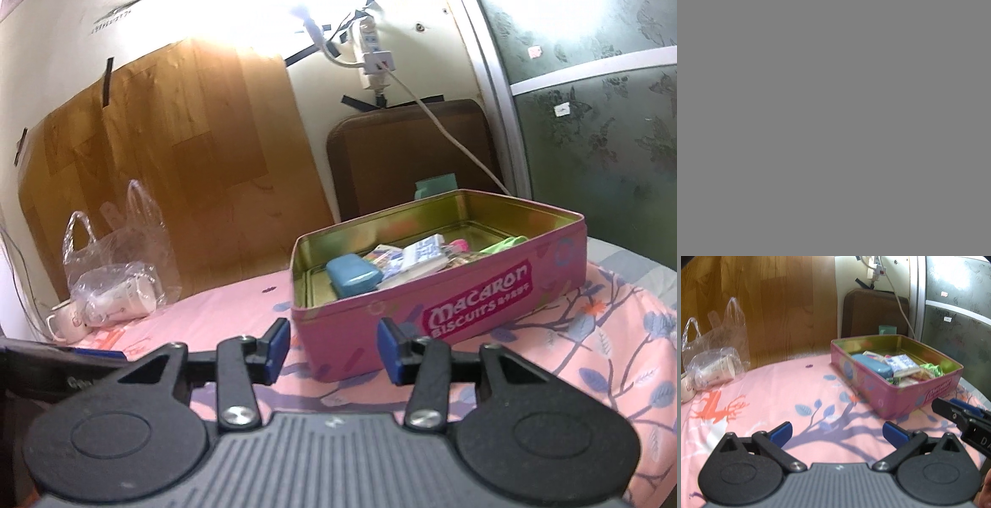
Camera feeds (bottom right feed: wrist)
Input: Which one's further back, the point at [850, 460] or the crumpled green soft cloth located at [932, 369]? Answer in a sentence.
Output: In this photo, of the point at [850, 460] and the crumpled green soft cloth located at [932, 369], the more distant one is the crumpled green soft cloth located at [932, 369].
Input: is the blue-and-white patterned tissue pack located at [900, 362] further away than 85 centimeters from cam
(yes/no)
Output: no
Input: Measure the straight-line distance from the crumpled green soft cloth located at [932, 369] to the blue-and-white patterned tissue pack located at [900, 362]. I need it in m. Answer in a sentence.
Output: The distance of the crumpled green soft cloth located at [932, 369] from the blue-and-white patterned tissue pack located at [900, 362] is about 0.105 meters.
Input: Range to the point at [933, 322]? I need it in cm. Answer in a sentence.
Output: The point at [933, 322] has a depth from the camera of 50.8 centimeters.
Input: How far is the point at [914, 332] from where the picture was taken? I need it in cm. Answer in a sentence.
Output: In camera coordinates, the point at [914, 332] has a depth of 62.4 centimeters.
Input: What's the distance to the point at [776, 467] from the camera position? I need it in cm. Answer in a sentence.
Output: In this image, the depth of the point at [776, 467] is roughly 5.7 centimeters.
